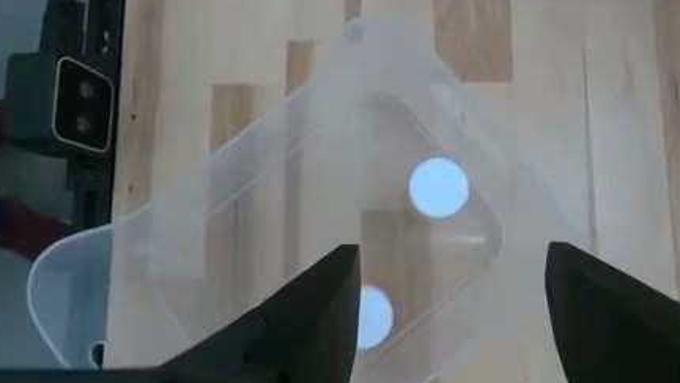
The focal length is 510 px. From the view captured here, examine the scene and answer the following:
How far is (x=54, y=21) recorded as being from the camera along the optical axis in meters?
0.283

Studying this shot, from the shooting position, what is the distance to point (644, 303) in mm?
70

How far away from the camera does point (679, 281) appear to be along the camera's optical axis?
268 millimetres

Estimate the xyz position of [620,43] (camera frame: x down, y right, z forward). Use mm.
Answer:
(-88, 167, 284)

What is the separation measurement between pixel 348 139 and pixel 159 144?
0.362ft

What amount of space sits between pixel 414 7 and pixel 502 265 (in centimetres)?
16.1

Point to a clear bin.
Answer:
(229, 193)

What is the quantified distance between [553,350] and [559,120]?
13.0cm

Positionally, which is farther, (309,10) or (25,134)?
(309,10)

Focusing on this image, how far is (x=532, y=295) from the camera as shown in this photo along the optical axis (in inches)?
10.93

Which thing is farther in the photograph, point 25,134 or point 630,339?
point 25,134

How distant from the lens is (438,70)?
0.971 feet

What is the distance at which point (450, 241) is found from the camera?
28.6 centimetres

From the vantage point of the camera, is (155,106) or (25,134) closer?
(25,134)

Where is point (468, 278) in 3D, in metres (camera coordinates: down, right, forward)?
(0.048, 0.072, 0.283)

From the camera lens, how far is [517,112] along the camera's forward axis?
0.945 feet

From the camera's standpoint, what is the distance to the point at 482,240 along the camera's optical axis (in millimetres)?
284

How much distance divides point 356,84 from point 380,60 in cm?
2.0
